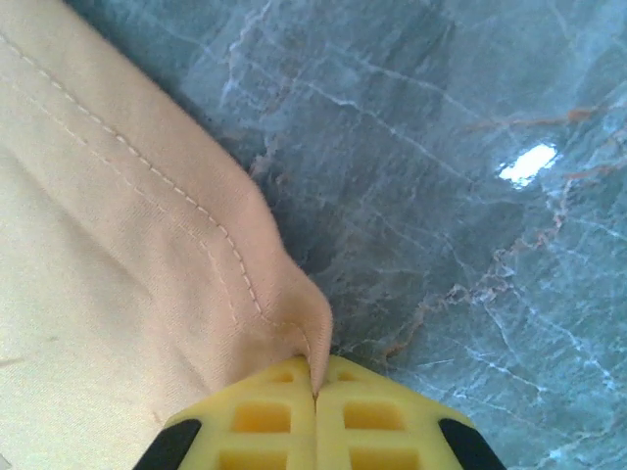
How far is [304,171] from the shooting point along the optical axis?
7.5 centimetres

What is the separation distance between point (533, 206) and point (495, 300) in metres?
0.02

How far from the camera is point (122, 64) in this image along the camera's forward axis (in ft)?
0.23

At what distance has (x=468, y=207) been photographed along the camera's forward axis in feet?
0.24

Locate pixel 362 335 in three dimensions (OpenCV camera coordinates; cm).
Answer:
(1.1, 2.4, 8.9)

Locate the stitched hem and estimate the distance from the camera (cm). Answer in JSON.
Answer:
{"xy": [219, 216], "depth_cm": 7.8}

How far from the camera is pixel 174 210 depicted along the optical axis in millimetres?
78

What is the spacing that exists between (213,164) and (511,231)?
0.199ft

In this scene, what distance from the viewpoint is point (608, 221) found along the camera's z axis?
73 millimetres

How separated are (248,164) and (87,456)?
10.8cm

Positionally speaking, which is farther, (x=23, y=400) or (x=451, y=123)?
(x=23, y=400)

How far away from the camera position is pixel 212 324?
0.09 meters

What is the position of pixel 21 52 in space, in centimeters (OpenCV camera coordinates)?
(-5.4, -3.3, 6.9)

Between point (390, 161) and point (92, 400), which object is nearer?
point (390, 161)

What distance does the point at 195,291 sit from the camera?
85mm

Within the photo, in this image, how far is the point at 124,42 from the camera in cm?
6.9

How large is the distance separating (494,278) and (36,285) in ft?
0.34

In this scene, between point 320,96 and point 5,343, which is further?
point 5,343
